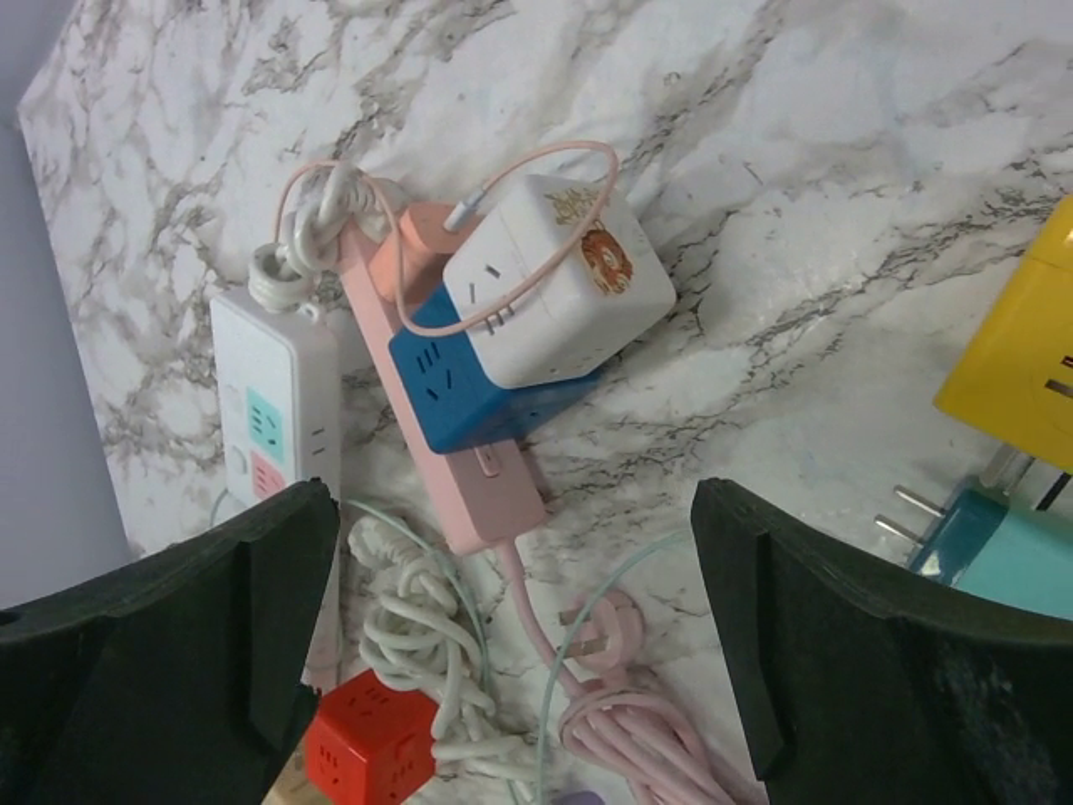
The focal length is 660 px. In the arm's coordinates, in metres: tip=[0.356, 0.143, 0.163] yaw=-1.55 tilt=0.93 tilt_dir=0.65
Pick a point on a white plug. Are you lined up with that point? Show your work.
White plug: pixel (609, 292)
Spot straight below the gripper: (754, 405)
Gap right in the image ≈ -0.025 m
Gap up in the image ≈ 0.046 m
Image right, in the arm's axes = (cos(yaw), sin(yaw)) = (cos(-1.55), sin(-1.55)) = (0.021, -1.000)
Image up, in the arm's axes = (-sin(yaw), cos(yaw)) = (1.000, 0.021)
Move = gap right × image right + gap up × image up = -0.025 × (0.021, -1.000) + 0.046 × (1.000, 0.021) = (0.045, 0.026) m
Goal = tip + move = (0.356, 0.143) + (0.045, 0.026) = (0.401, 0.169) m
Distance to move = √(0.045² + 0.026²) = 0.052 m
Lined up (within 0.02 m)? 0.052 ≥ 0.02, so no
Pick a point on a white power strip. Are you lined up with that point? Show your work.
White power strip: pixel (277, 359)
Spot straight below the gripper: (754, 405)
Gap right in the image ≈ -0.211 m
Gap up in the image ≈ 0.014 m
Image right, in the arm's axes = (cos(yaw), sin(yaw)) = (cos(-1.55), sin(-1.55)) = (0.021, -1.000)
Image up, in the arm's axes = (-sin(yaw), cos(yaw)) = (1.000, 0.021)
Move = gap right × image right + gap up × image up = -0.211 × (0.021, -1.000) + 0.014 × (1.000, 0.021) = (0.010, 0.211) m
Goal = tip + move = (0.356, 0.143) + (0.010, 0.211) = (0.366, 0.354) m
Distance to move = √(0.010² + 0.211²) = 0.211 m
Lined up (within 0.02 m)? 0.211 ≥ 0.02, so no
